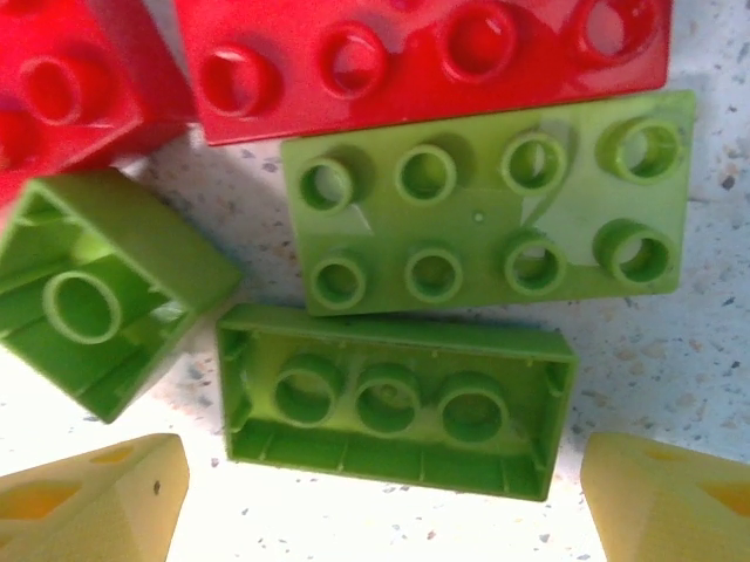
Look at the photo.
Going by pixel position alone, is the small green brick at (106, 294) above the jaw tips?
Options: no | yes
yes

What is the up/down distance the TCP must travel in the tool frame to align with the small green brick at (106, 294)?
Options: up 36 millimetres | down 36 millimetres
up 36 millimetres

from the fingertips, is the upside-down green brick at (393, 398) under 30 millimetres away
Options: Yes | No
Yes

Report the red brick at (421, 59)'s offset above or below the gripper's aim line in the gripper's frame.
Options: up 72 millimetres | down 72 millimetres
up 72 millimetres

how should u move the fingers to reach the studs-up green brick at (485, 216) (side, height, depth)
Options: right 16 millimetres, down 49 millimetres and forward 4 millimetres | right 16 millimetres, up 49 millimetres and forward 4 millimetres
right 16 millimetres, up 49 millimetres and forward 4 millimetres

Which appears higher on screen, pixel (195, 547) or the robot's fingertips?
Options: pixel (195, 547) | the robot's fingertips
the robot's fingertips

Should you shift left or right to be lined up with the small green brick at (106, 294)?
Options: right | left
left

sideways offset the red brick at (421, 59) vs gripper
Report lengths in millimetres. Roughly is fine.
right 5 millimetres

